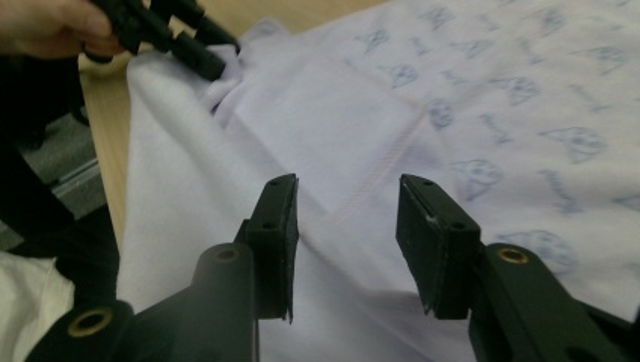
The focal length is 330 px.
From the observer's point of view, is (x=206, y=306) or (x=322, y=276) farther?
(x=322, y=276)

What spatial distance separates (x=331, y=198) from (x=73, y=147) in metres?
1.530

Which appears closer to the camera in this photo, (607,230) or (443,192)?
(443,192)

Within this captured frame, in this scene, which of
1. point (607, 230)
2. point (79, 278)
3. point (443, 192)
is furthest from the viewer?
point (79, 278)

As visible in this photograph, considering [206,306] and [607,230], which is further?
[607,230]

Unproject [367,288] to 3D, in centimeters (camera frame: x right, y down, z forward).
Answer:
(2.2, 4.9, 14.8)

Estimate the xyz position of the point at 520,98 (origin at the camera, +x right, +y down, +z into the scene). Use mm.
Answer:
(125, -51, 203)

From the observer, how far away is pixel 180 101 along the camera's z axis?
0.815 ft

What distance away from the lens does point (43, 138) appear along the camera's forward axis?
4.595ft

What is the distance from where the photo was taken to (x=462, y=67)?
231 millimetres

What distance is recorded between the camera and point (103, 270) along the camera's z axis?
0.922 feet

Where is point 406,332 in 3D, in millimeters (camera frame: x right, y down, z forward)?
(36, 62, 134)

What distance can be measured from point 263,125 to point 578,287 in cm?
20.1

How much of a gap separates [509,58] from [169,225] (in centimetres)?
25.3

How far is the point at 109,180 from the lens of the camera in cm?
24.4

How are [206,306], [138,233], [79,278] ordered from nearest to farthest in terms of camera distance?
[206,306]
[138,233]
[79,278]

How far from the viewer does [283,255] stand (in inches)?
2.94

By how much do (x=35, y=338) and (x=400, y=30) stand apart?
1.162ft

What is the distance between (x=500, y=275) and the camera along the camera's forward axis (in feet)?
0.201

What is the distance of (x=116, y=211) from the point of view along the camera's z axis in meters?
0.225

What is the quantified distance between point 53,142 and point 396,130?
1.650 meters

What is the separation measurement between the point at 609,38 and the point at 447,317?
0.835 ft

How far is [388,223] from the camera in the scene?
0.175 meters
